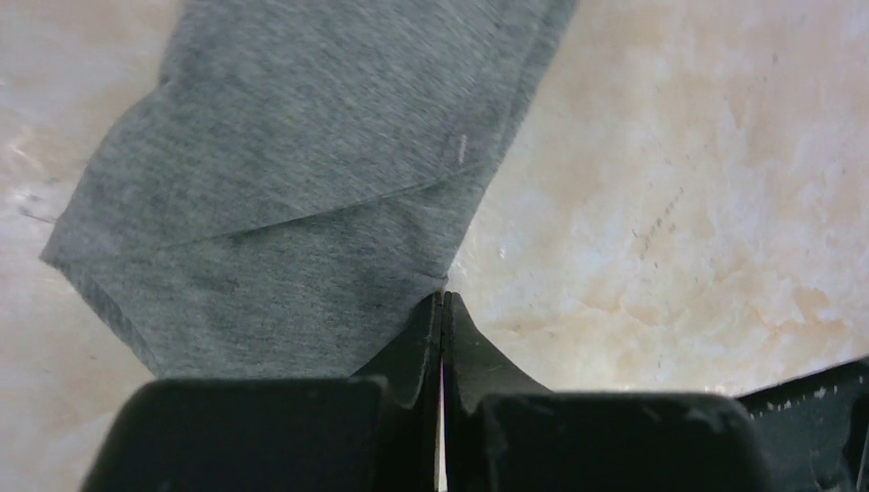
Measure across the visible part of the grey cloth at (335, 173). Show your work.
Physical size: about 9.6 cm
Edge pixels: (156, 89), (463, 234)
Size in the image = sqrt((463 - 156)^2 + (234 - 89)^2) = 340 px
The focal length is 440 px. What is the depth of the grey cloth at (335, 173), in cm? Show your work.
Distance = focal length * physical size / size in the image = 440 * 9.6 / 340 = 12.4 cm
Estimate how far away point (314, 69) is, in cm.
12.3
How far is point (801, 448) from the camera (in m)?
0.241
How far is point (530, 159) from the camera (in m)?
0.152
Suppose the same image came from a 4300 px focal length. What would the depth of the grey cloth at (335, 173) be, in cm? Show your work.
Distance = focal length * physical size / size in the image = 4300 * 9.6 / 340 = 121.4 cm
